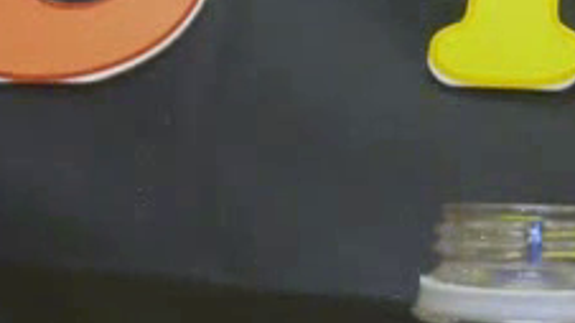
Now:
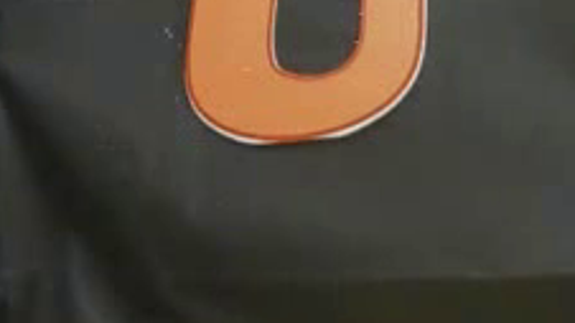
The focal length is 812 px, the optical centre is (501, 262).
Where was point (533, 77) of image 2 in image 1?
[342, 34]
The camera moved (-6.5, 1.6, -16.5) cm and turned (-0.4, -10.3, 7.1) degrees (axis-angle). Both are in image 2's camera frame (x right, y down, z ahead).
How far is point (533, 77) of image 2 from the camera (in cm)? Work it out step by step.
Same point in image 1: (342, 34)
Lens distortion: too large to triangulate
Depth by eye ≈ 69.7 cm
